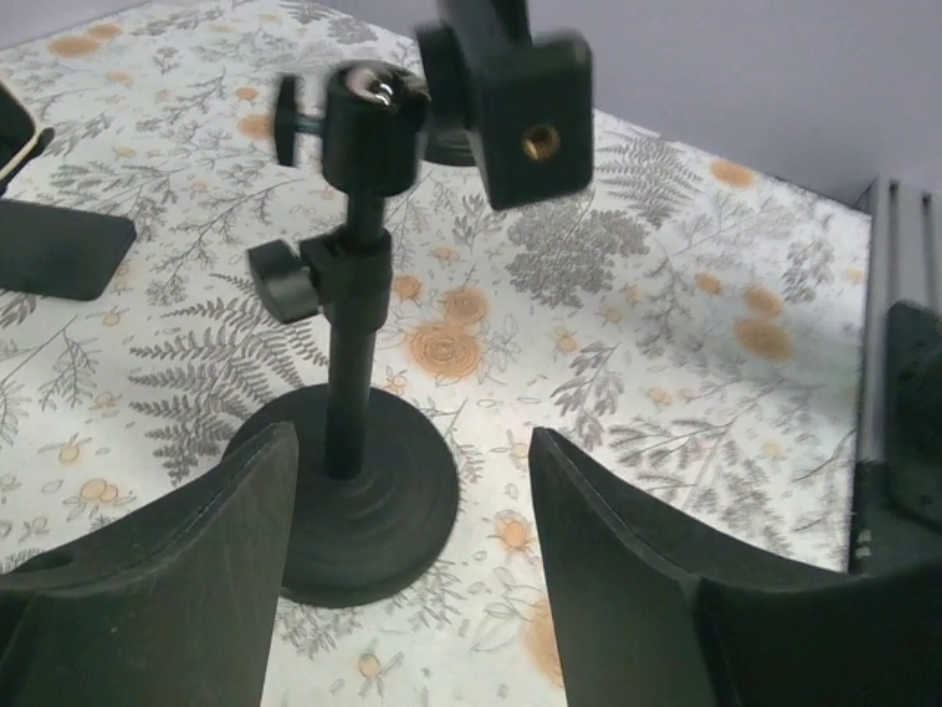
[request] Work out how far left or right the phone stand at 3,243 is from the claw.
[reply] 0.246 m to the left
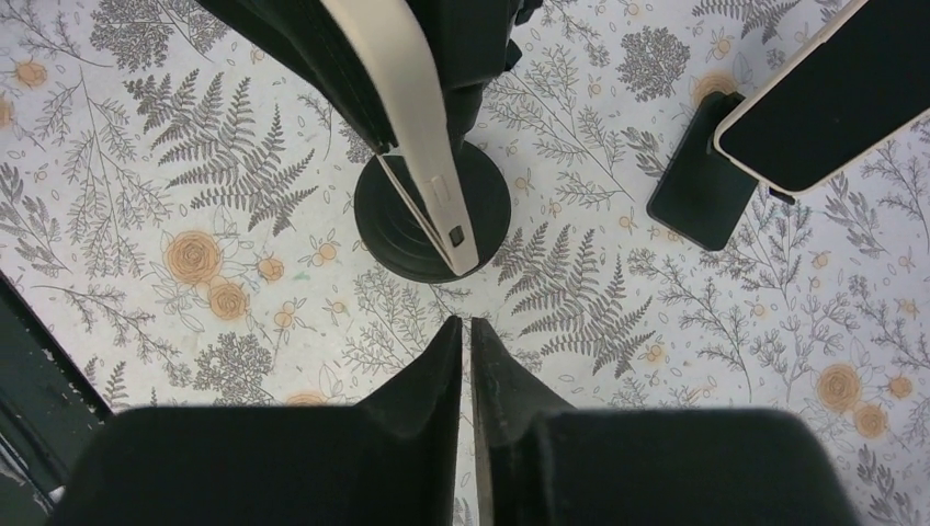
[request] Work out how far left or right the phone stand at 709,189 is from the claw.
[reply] 0.191 m to the right
